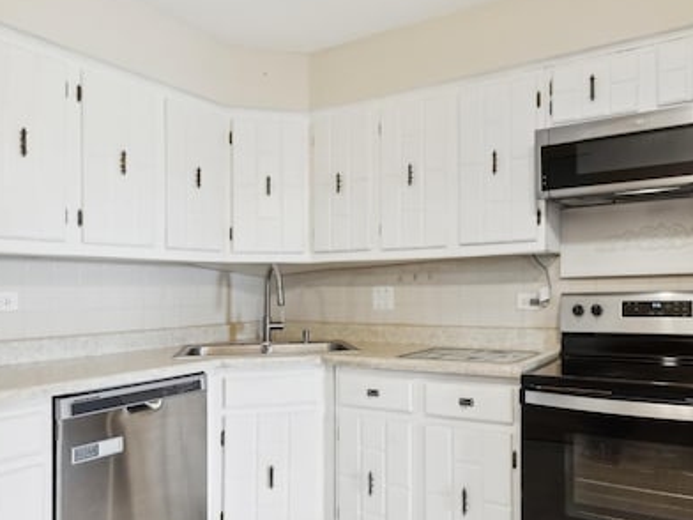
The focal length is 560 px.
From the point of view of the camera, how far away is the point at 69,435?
75.6 inches

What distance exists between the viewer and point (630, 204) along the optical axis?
7.72 ft

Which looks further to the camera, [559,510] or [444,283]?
[444,283]

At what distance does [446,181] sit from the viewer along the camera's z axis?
2599mm

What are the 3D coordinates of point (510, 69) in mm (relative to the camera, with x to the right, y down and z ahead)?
(717, -823, 2459)

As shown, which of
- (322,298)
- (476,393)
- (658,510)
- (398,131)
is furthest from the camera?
(322,298)

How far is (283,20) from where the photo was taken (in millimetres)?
2764

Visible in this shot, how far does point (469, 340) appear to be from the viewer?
2765 mm

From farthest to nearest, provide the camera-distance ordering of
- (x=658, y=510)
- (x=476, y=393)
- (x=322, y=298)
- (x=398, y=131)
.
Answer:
(x=322, y=298)
(x=398, y=131)
(x=476, y=393)
(x=658, y=510)

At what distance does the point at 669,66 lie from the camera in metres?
2.10

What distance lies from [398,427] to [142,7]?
216cm

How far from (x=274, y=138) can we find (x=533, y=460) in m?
2.02

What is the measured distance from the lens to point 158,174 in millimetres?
2669

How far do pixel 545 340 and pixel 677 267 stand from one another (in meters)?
0.64

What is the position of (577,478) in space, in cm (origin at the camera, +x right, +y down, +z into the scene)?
(80, 76, 186)

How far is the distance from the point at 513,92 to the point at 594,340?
1.14 meters

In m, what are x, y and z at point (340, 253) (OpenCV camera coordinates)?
(-0.02, -0.03, 2.92)

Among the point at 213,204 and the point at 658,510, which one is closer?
the point at 658,510

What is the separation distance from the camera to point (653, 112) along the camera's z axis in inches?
79.9

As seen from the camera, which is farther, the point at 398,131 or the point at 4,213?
the point at 398,131

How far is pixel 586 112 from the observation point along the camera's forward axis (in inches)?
89.1

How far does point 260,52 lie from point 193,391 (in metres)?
1.79

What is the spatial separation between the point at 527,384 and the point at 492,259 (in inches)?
34.9
